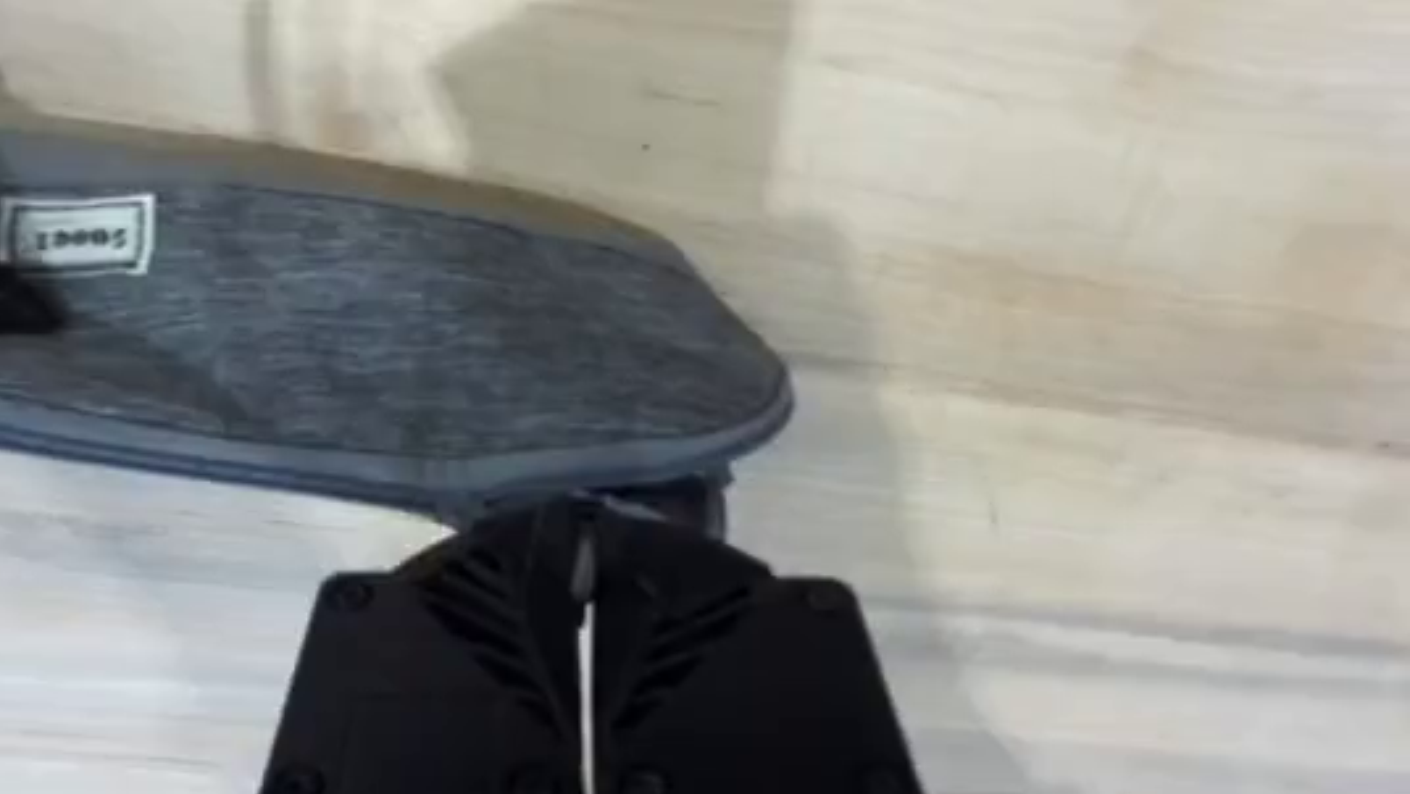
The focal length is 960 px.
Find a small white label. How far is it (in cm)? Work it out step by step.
Location: (69, 235)
Opposite edges: (1, 235), (151, 235)
Apparent size = 151 - 1 = 150 px
True size ≈ 3.7 cm
Depth = focal length · true size / apparent size = 960 · 3.7 / 150 = 23.7 cm
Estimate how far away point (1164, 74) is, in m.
0.271
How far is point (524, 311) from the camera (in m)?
0.235
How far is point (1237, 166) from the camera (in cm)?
28.5
